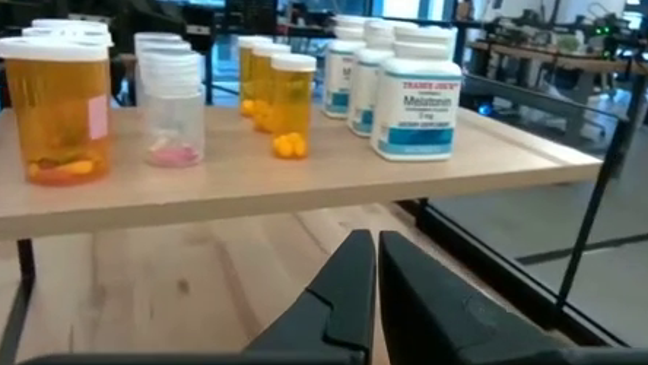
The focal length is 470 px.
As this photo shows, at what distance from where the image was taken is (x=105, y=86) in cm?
23.8

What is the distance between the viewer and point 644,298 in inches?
75.03

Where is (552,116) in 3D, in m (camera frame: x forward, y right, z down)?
(3.708, 1.810, -0.527)

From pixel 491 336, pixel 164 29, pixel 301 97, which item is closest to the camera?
pixel 491 336

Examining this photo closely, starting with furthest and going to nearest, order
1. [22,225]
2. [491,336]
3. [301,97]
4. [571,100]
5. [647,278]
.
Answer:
[571,100] → [647,278] → [301,97] → [22,225] → [491,336]

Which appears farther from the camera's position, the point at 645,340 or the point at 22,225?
the point at 645,340

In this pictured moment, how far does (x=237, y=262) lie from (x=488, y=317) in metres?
0.41

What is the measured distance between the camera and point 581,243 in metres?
0.35

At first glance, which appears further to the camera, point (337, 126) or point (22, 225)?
point (337, 126)

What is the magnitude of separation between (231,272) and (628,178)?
11.869ft

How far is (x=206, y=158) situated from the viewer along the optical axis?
0.28 metres

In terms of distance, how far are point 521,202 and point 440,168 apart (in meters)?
2.76

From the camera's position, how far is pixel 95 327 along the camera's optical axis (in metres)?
0.35

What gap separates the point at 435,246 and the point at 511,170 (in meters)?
0.22

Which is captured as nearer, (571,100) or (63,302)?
(63,302)

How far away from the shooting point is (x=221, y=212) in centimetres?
23.5

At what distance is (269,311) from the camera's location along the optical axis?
0.39 meters

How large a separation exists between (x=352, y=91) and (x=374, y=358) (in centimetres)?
19.4

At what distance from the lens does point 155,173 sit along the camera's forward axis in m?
0.26

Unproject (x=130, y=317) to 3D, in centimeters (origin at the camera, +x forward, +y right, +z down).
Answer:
(36.8, -14.7, 10.3)

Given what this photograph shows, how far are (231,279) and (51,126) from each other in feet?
0.78

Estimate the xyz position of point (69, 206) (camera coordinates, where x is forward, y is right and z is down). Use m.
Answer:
(0.213, -0.112, 0.011)

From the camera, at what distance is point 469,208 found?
272.2 cm
